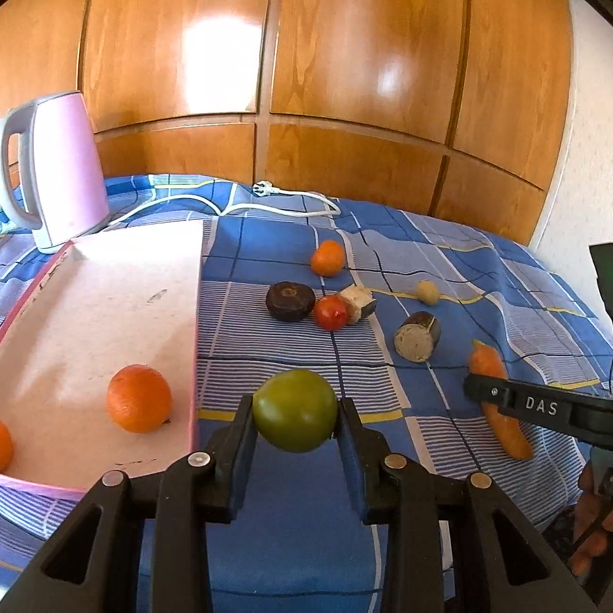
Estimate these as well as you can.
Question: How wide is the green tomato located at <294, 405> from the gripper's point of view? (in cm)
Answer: Around 3.1 centimeters.

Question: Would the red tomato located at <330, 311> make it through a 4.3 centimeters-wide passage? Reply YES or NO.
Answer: YES.

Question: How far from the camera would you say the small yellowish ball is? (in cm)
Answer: Around 28.2 centimeters.

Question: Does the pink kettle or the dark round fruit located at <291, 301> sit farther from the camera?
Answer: The pink kettle.

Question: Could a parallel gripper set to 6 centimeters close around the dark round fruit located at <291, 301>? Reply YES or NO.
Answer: YES.

